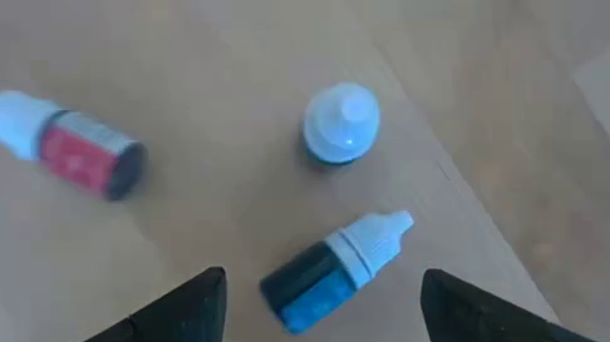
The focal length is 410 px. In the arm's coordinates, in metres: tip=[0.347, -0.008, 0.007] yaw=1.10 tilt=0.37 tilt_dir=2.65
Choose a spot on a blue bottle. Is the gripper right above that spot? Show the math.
Blue bottle: at (331, 268)
Going straight down, the gripper lands at: (328, 290)
Error right in the image ≈ 0.001 m
Error up in the image ≈ 0.006 m
Image right, in the arm's axes = (cos(yaw), sin(yaw)) = (cos(1.10), sin(1.10)) = (0.454, 0.891)
Image up, in the arm's axes = (-sin(yaw), cos(yaw)) = (-0.891, 0.454)
Move = error right · image right + error up · image up = 0.001 · (0.454, 0.891) + 0.006 · (-0.891, 0.454) = (-0.005, 0.004) m
New position = tip + move = (0.347, -0.008) + (-0.005, 0.004) = (0.342, -0.004) m
Distance to move = √((-0.005)² + 0.004²) = 0.006 m
Lined up (within 0.02 m)? 0.006 < 0.02, so yes
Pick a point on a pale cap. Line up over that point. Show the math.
Pale cap: at (338, 123)
Going straight down, the gripper lands at: (328, 290)
Error right in the image ≈ 0.002 m
Error up in the image ≈ 0.045 m
Image right, in the arm's axes = (cos(yaw), sin(yaw)) = (cos(1.10), sin(1.10)) = (0.454, 0.891)
Image up, in the arm's axes = (-sin(yaw), cos(yaw)) = (-0.891, 0.454)
Move = error right · image right + error up · image up = 0.002 · (0.454, 0.891) + 0.045 · (-0.891, 0.454) = (-0.039, 0.022) m
New position = tip + move = (0.347, -0.008) + (-0.039, 0.022) = (0.308, 0.014) m
Distance to move = √((-0.039)² + 0.022²) = 0.045 m
Lined up already (within 0.02 m)? 0.045 ≥ 0.02, so no
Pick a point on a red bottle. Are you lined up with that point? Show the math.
Red bottle: at (59, 132)
Going straight down, the gripper lands at: (328, 290)
Error right in the image ≈ -0.074 m
Error up in the image ≈ 0.043 m
Image right, in the arm's axes = (cos(yaw), sin(yaw)) = (cos(1.10), sin(1.10)) = (0.454, 0.891)
Image up, in the arm's axes = (-sin(yaw), cos(yaw)) = (-0.891, 0.454)
Move = error right · image right + error up · image up = -0.074 · (0.454, 0.891) + 0.043 · (-0.891, 0.454) = (-0.072, -0.046) m
New position = tip + move = (0.347, -0.008) + (-0.072, -0.046) = (0.275, -0.054) m
Distance to move = √((-0.072)² + (-0.046)²) = 0.085 m
Lined up (within 0.02 m)? 0.085 ≥ 0.02, so no
